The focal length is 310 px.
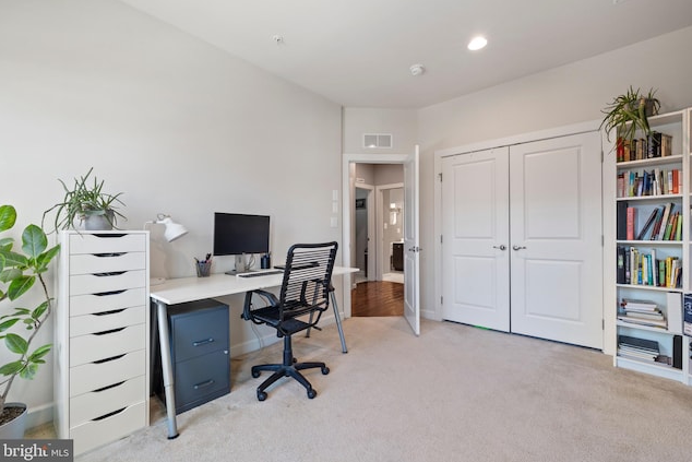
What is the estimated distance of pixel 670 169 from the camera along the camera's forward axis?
2.45 metres

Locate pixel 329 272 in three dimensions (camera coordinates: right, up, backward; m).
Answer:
(-0.13, -0.31, -2.33)

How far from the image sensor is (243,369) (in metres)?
2.49

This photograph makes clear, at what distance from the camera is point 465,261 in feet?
11.9

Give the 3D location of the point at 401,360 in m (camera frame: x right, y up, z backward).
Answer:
(0.47, -1.10, -2.64)

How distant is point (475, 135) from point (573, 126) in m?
0.93

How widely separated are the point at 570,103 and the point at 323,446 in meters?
3.49

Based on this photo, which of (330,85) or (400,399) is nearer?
(400,399)

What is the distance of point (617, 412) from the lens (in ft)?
6.16

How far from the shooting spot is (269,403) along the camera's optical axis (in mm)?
2004

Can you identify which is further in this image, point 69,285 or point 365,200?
point 365,200

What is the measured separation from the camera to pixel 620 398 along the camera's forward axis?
2.03 m

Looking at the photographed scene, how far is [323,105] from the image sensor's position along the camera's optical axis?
11.9 ft

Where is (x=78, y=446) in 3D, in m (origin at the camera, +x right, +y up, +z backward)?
(-1.32, -1.06, -1.54)

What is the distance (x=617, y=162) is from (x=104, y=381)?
12.6 feet

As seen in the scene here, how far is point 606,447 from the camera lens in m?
1.58

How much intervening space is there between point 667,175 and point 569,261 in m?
0.99

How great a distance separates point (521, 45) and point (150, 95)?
2975 millimetres

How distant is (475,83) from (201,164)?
2.87 m

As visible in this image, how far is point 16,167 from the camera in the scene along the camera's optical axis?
5.69 ft

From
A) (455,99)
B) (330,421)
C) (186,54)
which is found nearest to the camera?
(330,421)

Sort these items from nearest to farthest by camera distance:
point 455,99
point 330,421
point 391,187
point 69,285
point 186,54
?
point 69,285
point 330,421
point 186,54
point 455,99
point 391,187
